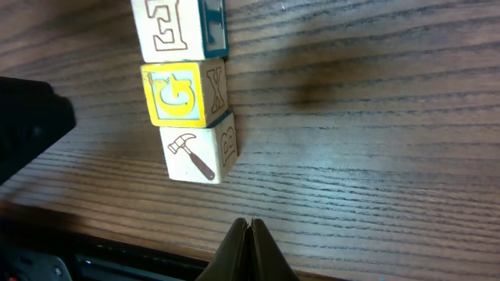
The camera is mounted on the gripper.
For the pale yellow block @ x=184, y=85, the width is 4.0 centimetres.
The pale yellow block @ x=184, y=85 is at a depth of 11.2 centimetres.
